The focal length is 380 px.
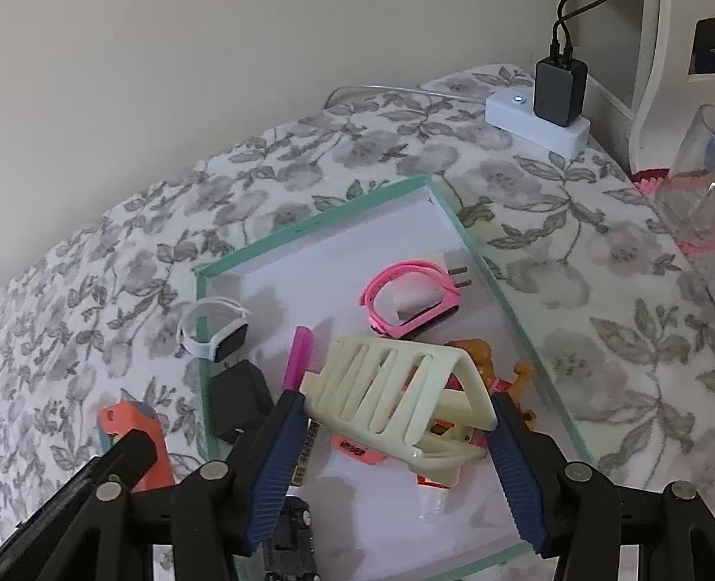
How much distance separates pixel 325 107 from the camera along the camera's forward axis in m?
0.519

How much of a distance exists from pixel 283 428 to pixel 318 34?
0.509 meters

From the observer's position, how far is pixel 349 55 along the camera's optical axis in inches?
18.03

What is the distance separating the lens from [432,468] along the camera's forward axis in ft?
0.299

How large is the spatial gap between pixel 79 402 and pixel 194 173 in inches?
13.80

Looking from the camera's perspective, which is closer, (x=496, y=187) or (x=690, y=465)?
(x=690, y=465)

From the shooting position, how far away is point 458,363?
100 mm

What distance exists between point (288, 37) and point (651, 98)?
1.453 ft

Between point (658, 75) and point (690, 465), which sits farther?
point (658, 75)

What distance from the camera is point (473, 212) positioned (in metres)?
0.324

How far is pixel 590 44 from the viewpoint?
0.440 meters

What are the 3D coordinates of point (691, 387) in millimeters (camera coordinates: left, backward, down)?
(-238, -186, 69)

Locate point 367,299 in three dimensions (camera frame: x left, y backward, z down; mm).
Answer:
(-7, -262, 6)

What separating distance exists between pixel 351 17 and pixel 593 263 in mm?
428

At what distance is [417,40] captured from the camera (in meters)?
0.448

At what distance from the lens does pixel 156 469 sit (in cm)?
14.7

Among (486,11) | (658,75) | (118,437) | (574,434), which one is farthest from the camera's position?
(486,11)

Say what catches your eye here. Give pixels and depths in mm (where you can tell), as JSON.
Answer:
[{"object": "black adapter", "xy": [558, 101], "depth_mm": 297}, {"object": "black charger", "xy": [238, 397], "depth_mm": 255}, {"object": "clear cup", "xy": [712, 178]}, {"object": "pink pen", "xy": [296, 366]}, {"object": "black toy car", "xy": [290, 554], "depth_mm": 192}, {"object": "cream slotted plastic stand", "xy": [398, 394], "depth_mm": 103}]
